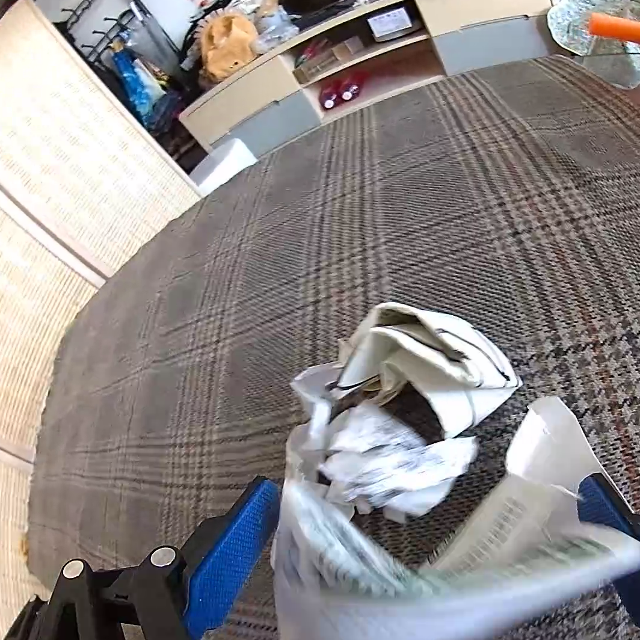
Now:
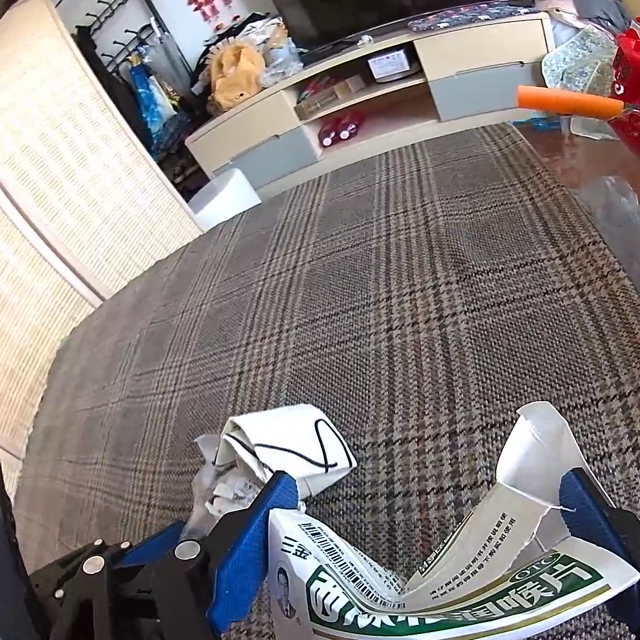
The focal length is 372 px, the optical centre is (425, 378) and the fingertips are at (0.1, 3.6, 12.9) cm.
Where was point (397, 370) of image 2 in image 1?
[542, 274]
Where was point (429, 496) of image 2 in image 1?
[623, 409]
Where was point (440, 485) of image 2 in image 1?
[632, 394]
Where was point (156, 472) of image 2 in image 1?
[205, 443]
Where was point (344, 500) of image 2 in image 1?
[513, 429]
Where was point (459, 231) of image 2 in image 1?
[559, 142]
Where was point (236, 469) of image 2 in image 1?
[370, 400]
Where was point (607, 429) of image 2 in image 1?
out of view
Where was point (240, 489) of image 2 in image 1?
[371, 435]
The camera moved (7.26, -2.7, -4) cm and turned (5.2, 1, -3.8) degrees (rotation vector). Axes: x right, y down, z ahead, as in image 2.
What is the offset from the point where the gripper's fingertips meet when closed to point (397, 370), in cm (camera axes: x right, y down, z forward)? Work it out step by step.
Match in image 1: (542, 274)
Lens distortion: small
Corrected for the turn = (542, 274) rotated by (-5.2, -1, 3.8) degrees = (538, 318)
Shift in x = 538 − 397 = 141 px
Pixels from centre = 538 − 425 = 113 px
Depth = (focal length × move right − pixels from centre × move ahead) / shift = (372 × 7.26 − 113 × (-4)) / 141 = (2700.72 − (-452)) / 141 = 3152.72 / 141 = 22.4 cm
Right of the camera = (x − centre x) × depth / focal length = (397 − 425) × 22.4 / 372 = -1.7 cm
Down from the camera = (y − centre y) × depth / focal length = (370 − 378) × 22.4 / 372 = -0.5 cm
Offset = (right, down, depth) − fingertips = (-1.7, -0.5, 22.4) − (0.1, 3.6, 12.9) = (-1.8, -4.1, 9.5) cm
Would the fingertips close on that exact spot? no
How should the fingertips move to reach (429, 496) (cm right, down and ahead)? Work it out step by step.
Match in image 1: (623, 409)
Lens distortion: too large to triangulate
Estimated depth ≈ 17.1 cm
Right of the camera ≈ 0.2 cm
Down from the camera ≈ 5.7 cm
Offset = (right, down, depth) − fingertips = (0.2, 5.7, 17.1) − (0.1, 3.6, 12.9) = (0.1, 2.1, 4.2) cm
Would the fingertips close on that exact spot? no
